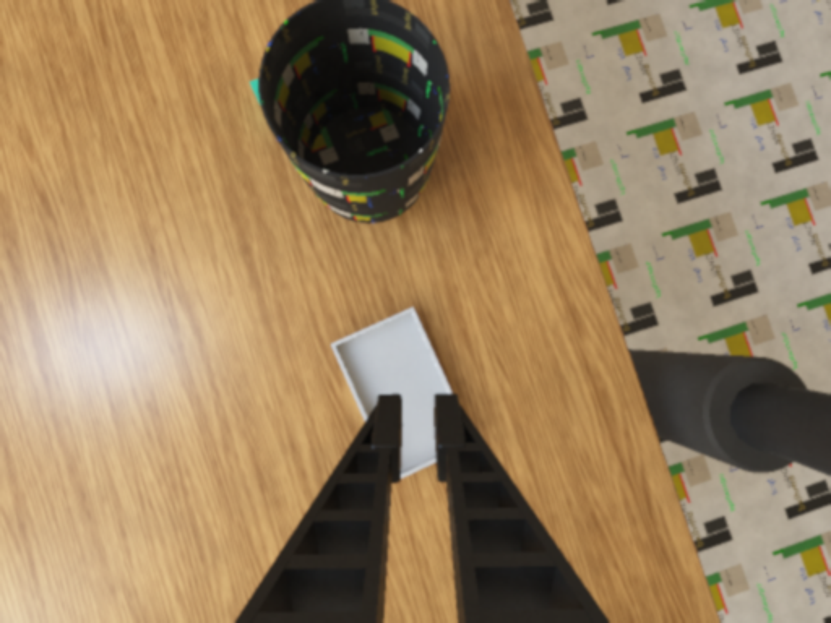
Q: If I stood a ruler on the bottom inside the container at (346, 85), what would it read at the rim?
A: 0.108 meters.
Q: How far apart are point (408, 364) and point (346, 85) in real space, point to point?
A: 0.217 meters.
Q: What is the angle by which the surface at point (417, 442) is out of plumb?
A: 90°.
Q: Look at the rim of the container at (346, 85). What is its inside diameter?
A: 0.103 meters.
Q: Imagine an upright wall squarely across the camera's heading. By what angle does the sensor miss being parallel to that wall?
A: 86°.
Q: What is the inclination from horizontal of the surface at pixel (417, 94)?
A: 87°.
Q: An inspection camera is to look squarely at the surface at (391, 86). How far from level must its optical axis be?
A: 4°.
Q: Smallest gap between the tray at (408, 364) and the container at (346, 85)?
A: 0.073 meters.
